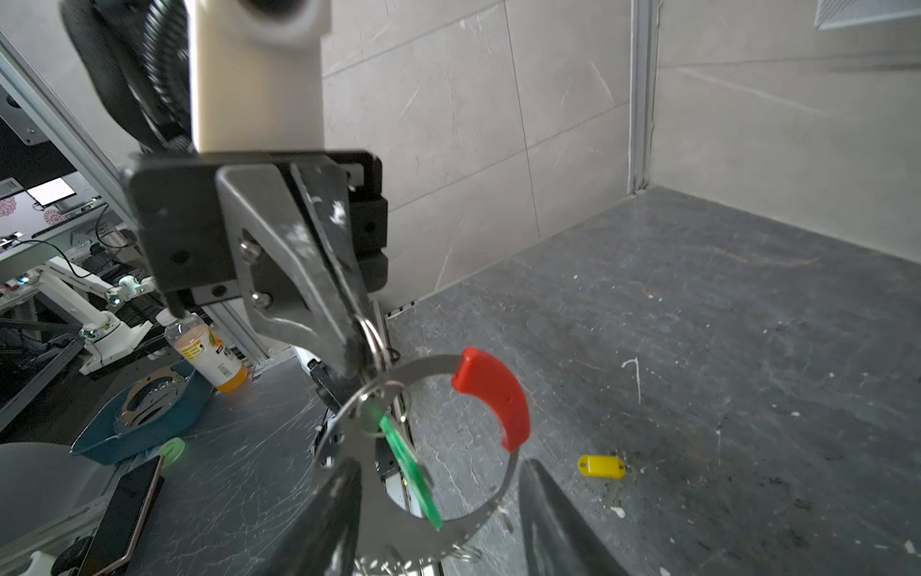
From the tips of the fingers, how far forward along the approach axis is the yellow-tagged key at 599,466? 0.177 meters
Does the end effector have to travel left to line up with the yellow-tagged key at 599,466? nope
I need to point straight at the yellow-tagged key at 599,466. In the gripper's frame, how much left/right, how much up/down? right by 0.184 meters, down by 0.245 meters
